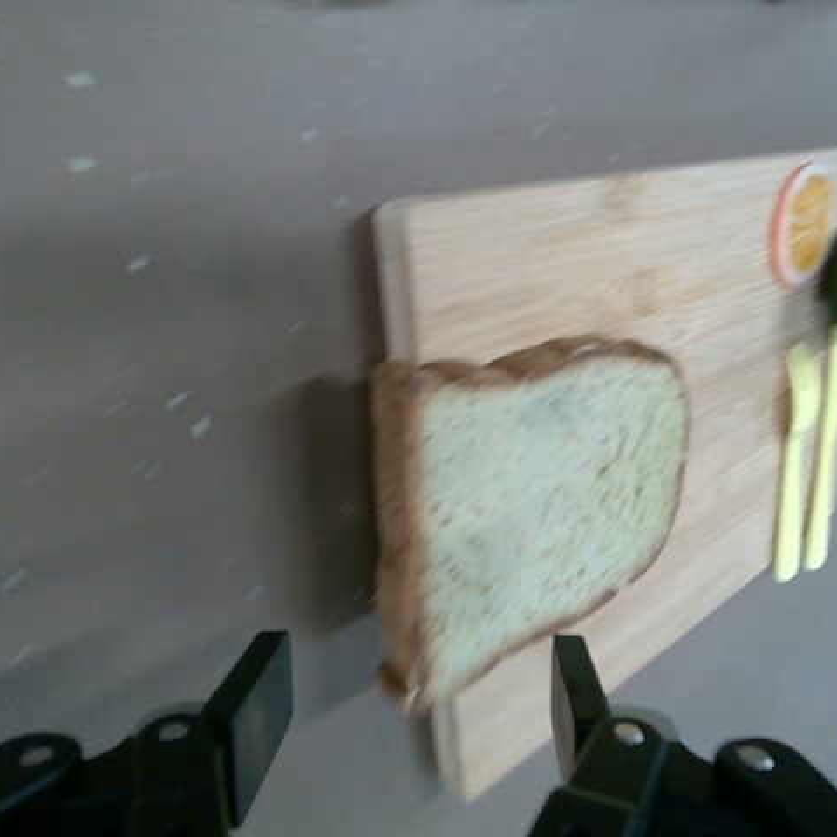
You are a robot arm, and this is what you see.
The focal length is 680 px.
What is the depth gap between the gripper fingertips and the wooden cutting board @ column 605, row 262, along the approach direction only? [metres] Something like 0.095 m.
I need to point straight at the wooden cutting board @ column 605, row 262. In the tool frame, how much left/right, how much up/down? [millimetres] Move the gripper 62 mm to the right and 108 mm up.
